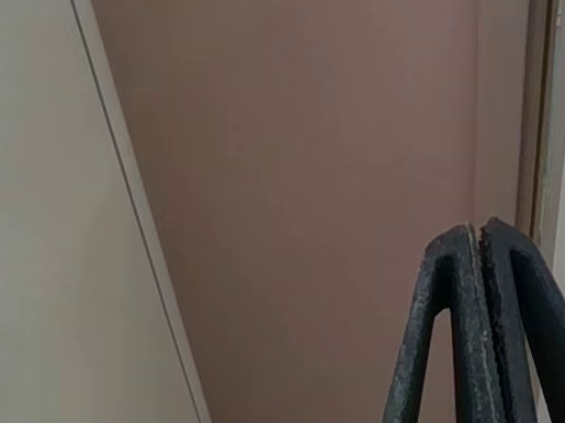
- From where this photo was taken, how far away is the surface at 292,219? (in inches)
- It's roughly 24.3in from the lens.
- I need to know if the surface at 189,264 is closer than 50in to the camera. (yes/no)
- yes
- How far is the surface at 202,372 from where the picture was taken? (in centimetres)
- I'd estimate 71.6cm.
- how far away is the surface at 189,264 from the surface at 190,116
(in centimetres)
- Roughly 13.9cm in a straight line.
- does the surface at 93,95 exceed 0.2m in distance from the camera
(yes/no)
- yes
